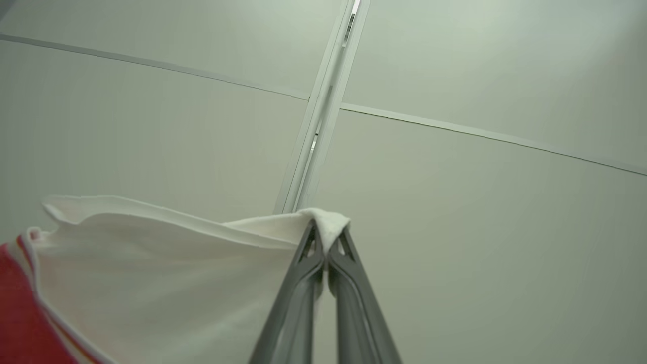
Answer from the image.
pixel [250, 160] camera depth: 22in
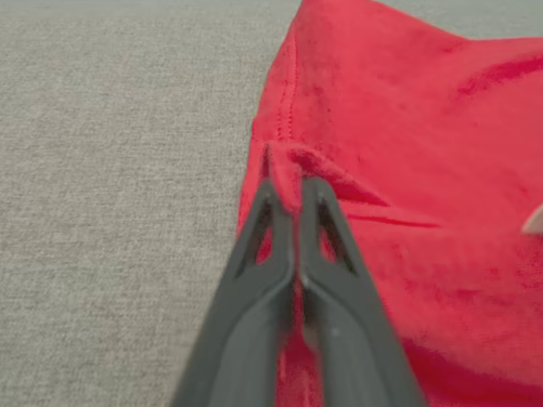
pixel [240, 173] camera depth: 8in
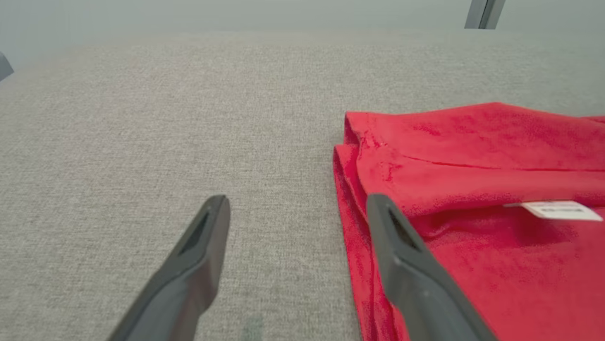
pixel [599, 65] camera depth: 12in
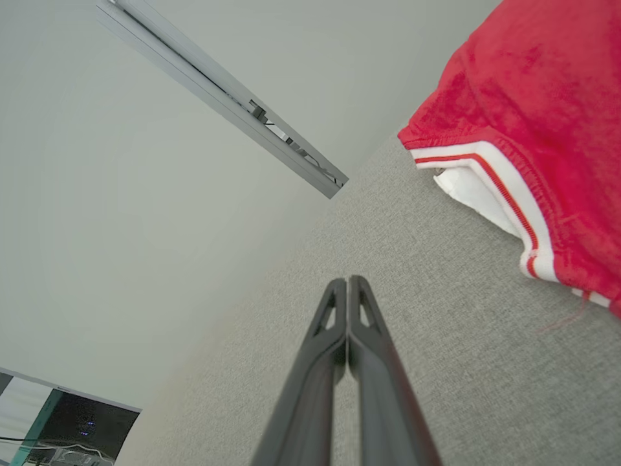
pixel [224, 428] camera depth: 11in
